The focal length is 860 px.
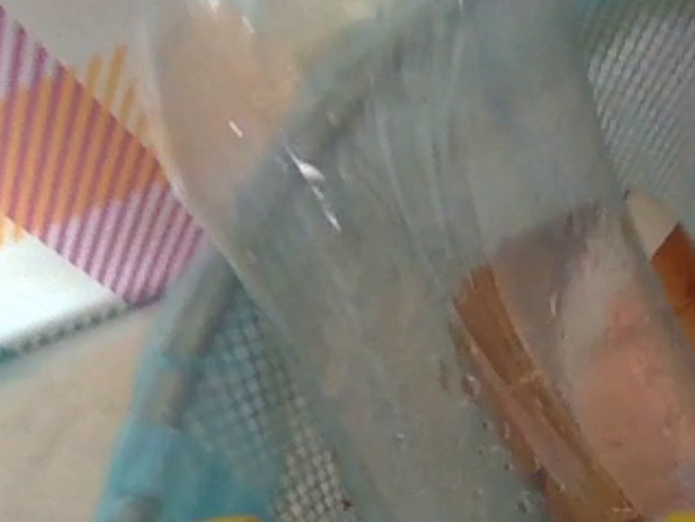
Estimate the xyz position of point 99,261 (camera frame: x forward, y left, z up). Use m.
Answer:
(0.511, 0.140, 0.000)

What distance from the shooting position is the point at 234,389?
0.486 feet

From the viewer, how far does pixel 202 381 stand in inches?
5.74

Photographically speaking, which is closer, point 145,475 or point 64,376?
point 145,475

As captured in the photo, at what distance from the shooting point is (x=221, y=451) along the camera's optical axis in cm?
14.4

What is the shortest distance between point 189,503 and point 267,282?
4.0cm

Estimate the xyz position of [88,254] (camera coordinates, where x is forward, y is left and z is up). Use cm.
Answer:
(50.3, 14.4, 0.4)

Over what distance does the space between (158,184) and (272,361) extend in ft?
1.07

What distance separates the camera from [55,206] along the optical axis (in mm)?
466

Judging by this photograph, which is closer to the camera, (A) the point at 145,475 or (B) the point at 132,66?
(A) the point at 145,475

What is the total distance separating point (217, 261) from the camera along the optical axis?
6.05 inches

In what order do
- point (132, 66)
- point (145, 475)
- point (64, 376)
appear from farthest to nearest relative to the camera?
point (64, 376) > point (132, 66) > point (145, 475)

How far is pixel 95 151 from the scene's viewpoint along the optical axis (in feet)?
1.43

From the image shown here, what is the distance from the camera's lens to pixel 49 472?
503mm

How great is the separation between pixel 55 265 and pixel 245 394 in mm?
388

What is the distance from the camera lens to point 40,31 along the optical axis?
371 mm

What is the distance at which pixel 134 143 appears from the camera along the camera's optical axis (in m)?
0.44

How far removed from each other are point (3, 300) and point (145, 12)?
0.23 m

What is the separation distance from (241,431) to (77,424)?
0.39 metres

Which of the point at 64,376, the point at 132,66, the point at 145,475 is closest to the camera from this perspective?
the point at 145,475

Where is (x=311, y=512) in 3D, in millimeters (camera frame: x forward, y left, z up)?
(152, 6, -44)

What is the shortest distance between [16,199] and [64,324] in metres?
0.12
